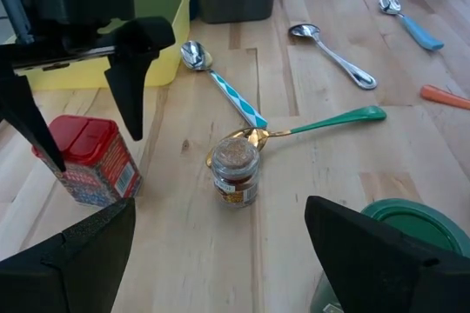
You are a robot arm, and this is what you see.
1. If the lid at pixel (83, 139) is the target, which direction of camera turn would correct the aim, right or left?
left
2. If the lid at pixel (83, 139) and the teal handle at pixel (297, 130) swapped places, would the lid at pixel (83, 139) end up farther left in the picture?
no
